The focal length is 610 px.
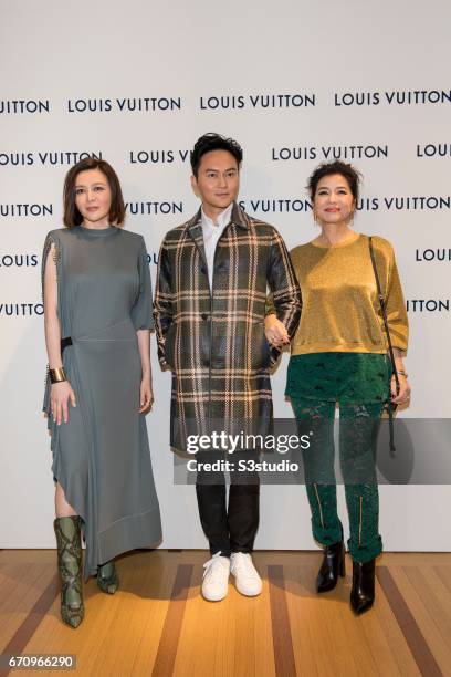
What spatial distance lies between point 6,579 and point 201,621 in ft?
3.31

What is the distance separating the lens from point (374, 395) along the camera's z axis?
2.44 meters

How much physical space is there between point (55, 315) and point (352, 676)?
169 cm

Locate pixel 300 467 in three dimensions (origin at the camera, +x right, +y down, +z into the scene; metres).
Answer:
(0.37, 0.64, 3.04)

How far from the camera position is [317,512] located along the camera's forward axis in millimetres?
2656

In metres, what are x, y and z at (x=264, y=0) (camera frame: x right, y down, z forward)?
(0.19, -1.59, 2.88)

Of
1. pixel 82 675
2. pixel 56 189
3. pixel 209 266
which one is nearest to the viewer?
pixel 82 675

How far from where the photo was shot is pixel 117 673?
2.07m

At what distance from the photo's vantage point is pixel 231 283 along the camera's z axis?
8.20 ft

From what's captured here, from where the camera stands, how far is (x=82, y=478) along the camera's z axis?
2.44 meters

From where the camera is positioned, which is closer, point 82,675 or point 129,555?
point 82,675

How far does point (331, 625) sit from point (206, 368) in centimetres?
110

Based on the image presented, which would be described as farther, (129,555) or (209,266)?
(129,555)

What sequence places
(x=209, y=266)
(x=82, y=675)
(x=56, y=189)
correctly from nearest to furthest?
(x=82, y=675) → (x=209, y=266) → (x=56, y=189)

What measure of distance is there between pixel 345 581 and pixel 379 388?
92 cm

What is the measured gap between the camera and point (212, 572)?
103 inches

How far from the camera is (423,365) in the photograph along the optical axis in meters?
3.03

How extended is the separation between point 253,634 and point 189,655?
0.26m

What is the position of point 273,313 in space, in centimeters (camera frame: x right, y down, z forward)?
(20, -10, 256)

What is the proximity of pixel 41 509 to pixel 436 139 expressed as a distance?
269 centimetres

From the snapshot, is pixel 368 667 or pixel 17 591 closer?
pixel 368 667

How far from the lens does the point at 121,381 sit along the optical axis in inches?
99.6

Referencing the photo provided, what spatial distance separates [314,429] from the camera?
2.56 meters
